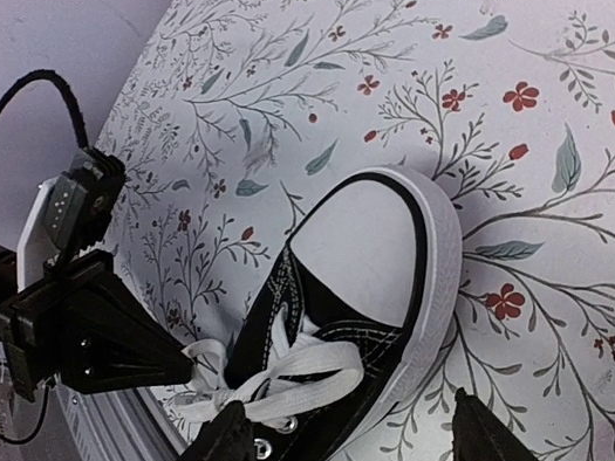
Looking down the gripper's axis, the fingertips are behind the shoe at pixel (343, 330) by 0.047 metres.
